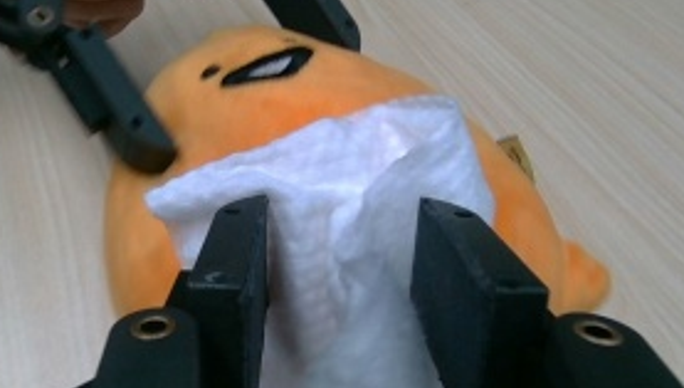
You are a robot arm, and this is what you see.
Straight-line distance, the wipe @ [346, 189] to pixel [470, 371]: 4.0 centimetres.
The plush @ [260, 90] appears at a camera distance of 14.1 centimetres.
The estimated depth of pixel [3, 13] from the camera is 12.9 centimetres.
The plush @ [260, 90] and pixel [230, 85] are 1.0 centimetres apart.
